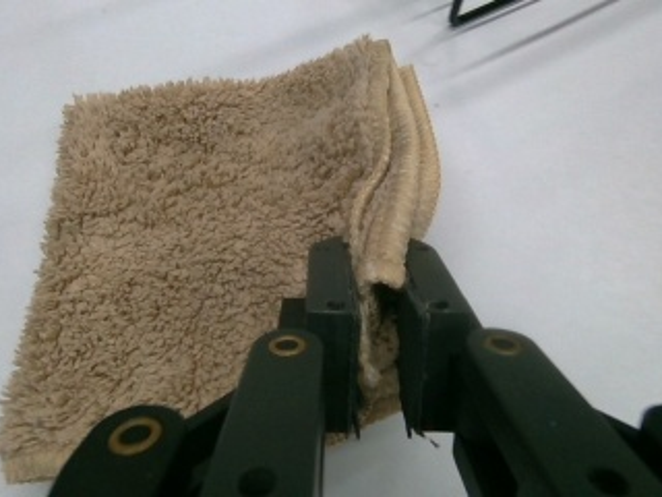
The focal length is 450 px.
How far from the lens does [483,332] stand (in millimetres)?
74

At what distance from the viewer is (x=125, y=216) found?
0.129 metres

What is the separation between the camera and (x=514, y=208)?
170 millimetres

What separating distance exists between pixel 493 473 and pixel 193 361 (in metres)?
0.067

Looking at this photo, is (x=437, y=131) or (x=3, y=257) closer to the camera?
(x=3, y=257)

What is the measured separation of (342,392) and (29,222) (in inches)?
5.63

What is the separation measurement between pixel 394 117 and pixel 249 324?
0.238 feet

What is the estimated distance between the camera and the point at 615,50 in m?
0.209

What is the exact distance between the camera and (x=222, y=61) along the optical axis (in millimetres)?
197

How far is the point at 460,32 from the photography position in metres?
0.211

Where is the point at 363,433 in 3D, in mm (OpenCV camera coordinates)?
(9, 55, 134)

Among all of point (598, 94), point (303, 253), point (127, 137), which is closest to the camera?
point (303, 253)

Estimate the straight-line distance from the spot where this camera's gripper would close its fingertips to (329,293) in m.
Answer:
0.031

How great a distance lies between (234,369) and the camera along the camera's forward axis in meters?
0.102

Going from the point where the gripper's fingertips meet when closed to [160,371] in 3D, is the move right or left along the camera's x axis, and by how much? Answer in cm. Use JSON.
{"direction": "left", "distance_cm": 4.6}

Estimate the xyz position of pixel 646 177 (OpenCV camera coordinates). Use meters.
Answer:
(0.124, -0.028, 0.178)

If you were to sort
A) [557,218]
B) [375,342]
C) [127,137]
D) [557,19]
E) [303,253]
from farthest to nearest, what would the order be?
[557,19] > [557,218] > [127,137] > [303,253] > [375,342]

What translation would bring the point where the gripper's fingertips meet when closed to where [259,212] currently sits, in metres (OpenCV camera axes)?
(-0.029, -0.018, 0.020)

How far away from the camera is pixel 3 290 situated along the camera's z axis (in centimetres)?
14.9

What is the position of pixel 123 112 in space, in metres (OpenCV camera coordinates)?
(-0.071, -0.046, 0.152)

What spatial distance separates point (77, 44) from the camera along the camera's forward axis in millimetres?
200

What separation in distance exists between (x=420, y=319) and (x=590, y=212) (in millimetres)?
127

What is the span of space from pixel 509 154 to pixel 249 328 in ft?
0.424

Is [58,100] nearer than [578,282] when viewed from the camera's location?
No

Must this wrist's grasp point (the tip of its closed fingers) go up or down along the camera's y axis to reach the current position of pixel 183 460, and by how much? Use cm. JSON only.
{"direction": "down", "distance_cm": 2.0}

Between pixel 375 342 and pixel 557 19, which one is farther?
pixel 557 19

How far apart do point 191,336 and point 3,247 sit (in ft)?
0.322
